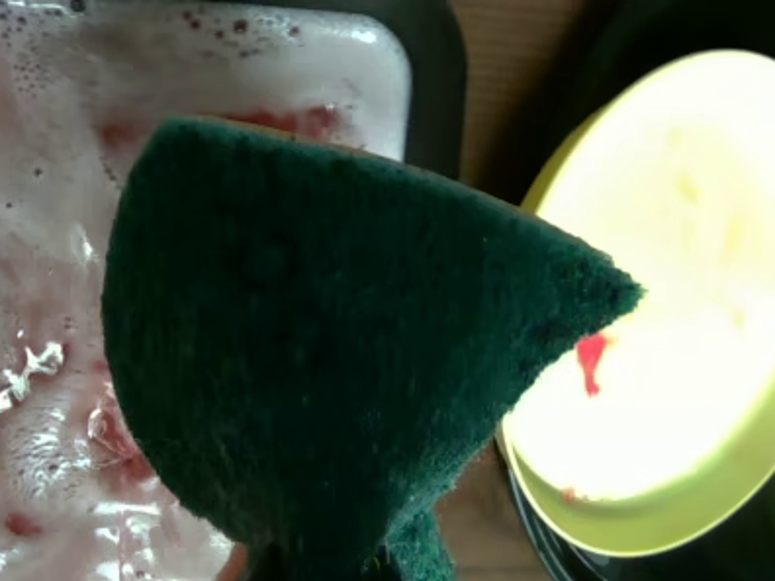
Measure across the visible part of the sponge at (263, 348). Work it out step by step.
Physical size ≈ 6.0 cm
Edge pixels: (151, 461), (436, 176)
Apparent size = √((436 − 151)² + (461 − 176)²) = 403 px
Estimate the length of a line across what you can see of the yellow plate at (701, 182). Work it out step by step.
Physical size ≈ 18.6 cm
Edge pixels: (656, 550), (708, 54)
Apparent size = √((708 − 656)² + (550 − 54)²) = 499 px
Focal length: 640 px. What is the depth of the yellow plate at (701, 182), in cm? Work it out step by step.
Depth = focal length × physical size / apparent size = 640 × 18.6 / 499 = 23.9 cm
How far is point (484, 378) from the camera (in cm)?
8.8
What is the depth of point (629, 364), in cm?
25.4
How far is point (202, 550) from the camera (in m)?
0.233
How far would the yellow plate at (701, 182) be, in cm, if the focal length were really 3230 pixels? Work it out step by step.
Depth = focal length × physical size / apparent size = 3230 × 18.6 / 499 = 120.4 cm
